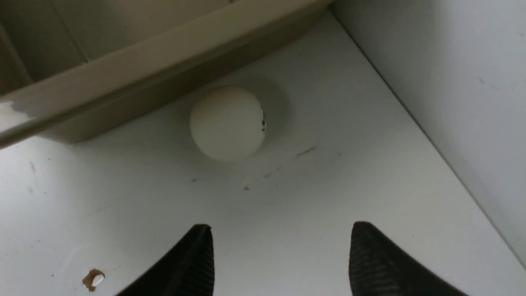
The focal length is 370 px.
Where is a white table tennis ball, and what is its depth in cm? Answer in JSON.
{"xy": [227, 116], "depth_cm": 19.3}
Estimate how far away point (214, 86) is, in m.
0.23
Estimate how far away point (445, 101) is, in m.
0.23
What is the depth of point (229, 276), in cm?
19.8
